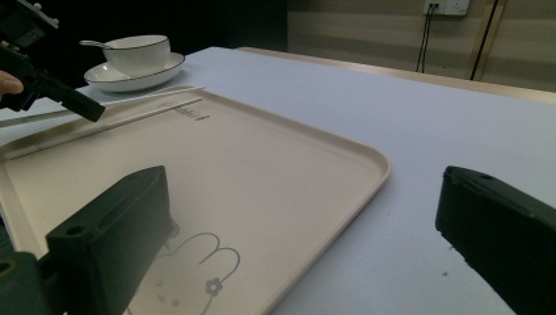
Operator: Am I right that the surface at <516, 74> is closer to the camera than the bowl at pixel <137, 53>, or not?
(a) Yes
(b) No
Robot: (b) No
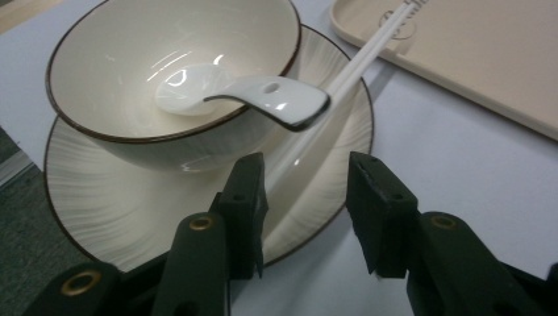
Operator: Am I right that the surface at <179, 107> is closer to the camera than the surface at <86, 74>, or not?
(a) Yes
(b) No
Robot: (b) No
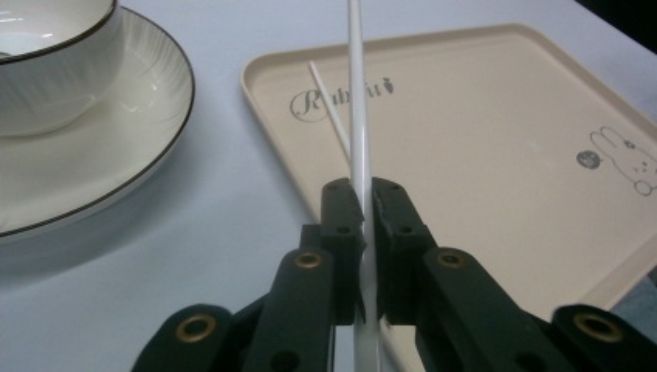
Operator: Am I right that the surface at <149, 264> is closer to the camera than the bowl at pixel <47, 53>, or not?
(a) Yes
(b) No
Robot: (b) No
